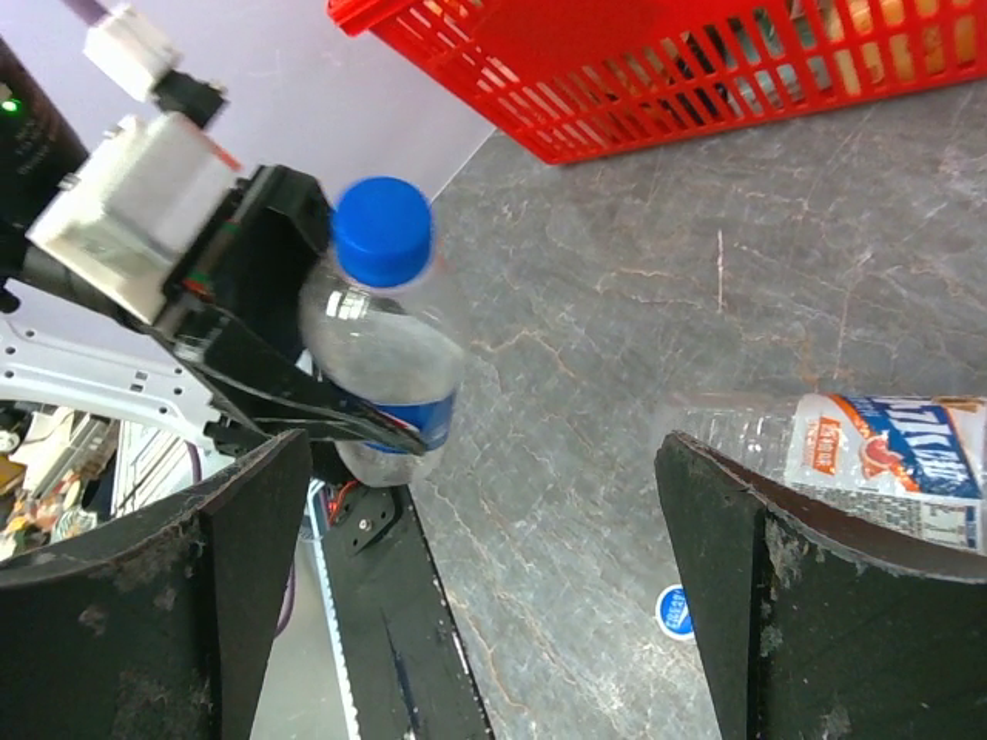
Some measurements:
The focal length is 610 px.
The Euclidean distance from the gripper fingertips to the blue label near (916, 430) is 20.4 centimeters.
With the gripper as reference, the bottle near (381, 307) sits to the left.
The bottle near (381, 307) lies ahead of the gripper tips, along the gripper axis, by 6.7 centimeters.
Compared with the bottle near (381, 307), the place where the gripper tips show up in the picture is lower.
